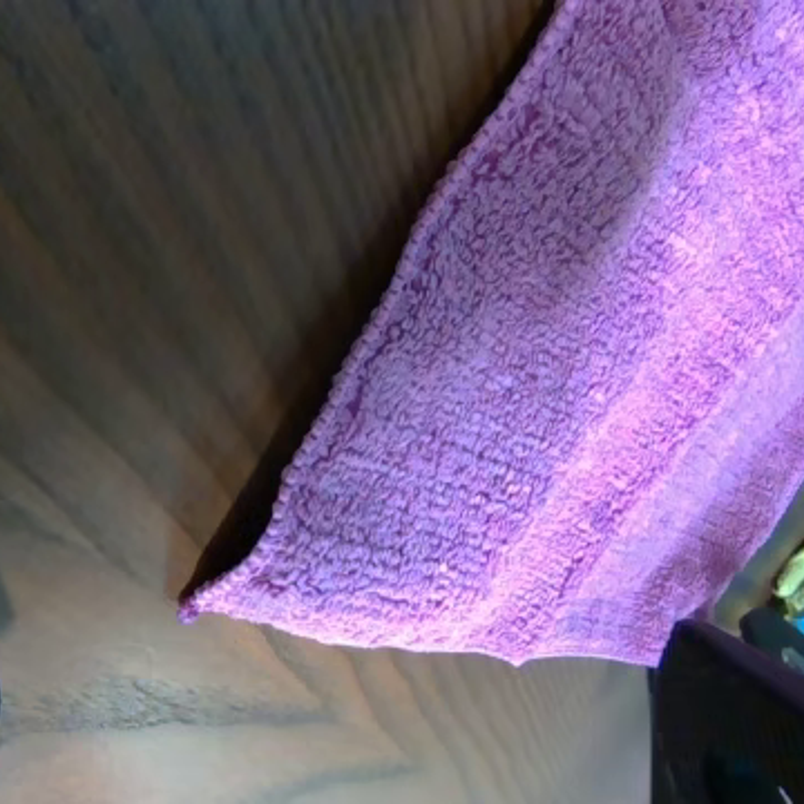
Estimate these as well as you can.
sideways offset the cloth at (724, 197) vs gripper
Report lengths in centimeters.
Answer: Right: 9.2 cm
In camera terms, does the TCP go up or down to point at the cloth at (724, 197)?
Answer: Up
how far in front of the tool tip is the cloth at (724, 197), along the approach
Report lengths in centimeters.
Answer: 9.3 cm
